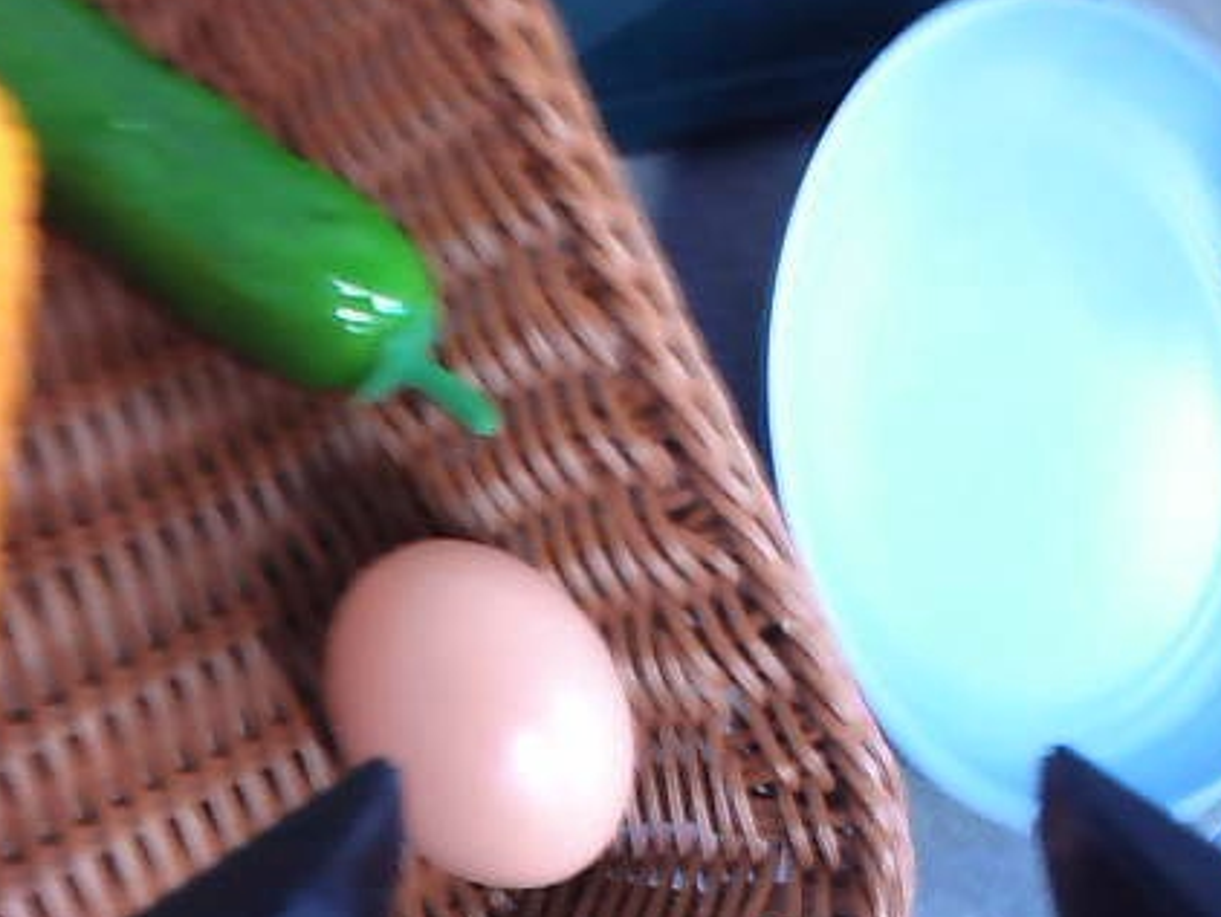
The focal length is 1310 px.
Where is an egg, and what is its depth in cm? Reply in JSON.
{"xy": [481, 710], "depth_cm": 20.3}
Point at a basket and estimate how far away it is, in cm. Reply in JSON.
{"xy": [617, 472], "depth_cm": 22.7}
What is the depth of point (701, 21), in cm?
31.7
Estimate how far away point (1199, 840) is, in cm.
10.5
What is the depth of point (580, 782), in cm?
20.7
